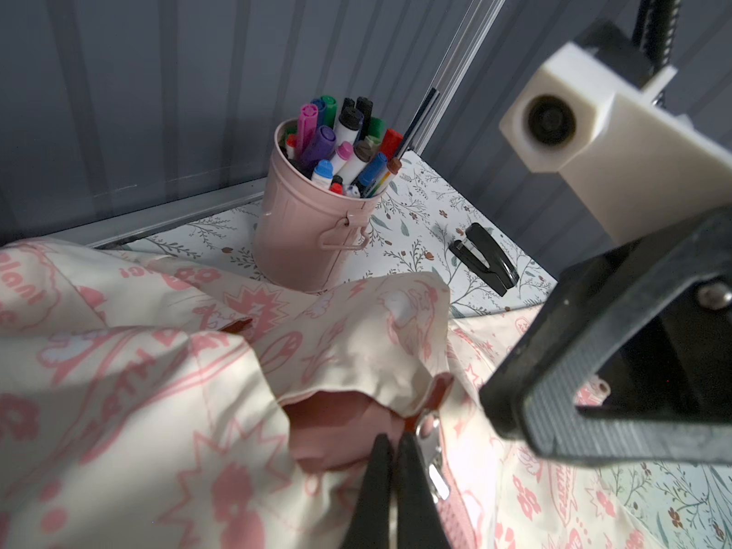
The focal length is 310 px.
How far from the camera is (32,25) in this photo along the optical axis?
0.604 feet

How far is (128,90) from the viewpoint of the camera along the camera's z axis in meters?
0.237

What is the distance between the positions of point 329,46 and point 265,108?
95 mm

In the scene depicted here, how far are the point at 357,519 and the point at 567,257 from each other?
64.0 cm

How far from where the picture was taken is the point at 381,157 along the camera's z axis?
0.723 feet

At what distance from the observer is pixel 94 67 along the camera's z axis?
0.705 feet

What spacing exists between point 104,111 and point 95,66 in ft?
0.097

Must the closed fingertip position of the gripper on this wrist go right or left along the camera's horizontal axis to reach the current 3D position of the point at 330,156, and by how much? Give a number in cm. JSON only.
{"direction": "left", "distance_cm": 3.3}

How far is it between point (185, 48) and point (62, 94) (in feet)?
0.271

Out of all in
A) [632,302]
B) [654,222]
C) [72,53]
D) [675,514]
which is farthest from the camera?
[675,514]

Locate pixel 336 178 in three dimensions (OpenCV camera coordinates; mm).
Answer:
(-21, -66, 227)

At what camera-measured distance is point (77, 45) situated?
202mm

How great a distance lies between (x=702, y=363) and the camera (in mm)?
76

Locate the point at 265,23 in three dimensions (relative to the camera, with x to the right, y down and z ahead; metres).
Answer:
(-0.085, -0.202, 0.272)

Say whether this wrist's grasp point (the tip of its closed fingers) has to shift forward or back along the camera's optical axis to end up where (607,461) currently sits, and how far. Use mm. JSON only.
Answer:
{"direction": "back", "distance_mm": 23}

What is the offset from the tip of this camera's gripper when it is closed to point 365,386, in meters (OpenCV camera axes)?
(-0.008, -0.015, 0.008)

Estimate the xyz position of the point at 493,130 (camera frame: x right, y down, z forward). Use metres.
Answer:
(0.242, -0.255, 0.559)

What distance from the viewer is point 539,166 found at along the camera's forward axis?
10.8 cm

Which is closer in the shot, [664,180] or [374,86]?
[664,180]

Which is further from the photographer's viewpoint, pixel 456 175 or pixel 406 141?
pixel 456 175

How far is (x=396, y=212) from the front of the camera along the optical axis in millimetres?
447

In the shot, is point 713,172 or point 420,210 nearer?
point 713,172

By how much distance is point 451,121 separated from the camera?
602 mm

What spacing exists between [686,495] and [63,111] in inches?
27.48

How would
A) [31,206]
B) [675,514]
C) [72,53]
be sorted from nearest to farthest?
1. [72,53]
2. [31,206]
3. [675,514]

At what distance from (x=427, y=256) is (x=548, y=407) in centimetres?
35.2

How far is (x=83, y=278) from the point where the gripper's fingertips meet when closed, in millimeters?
166
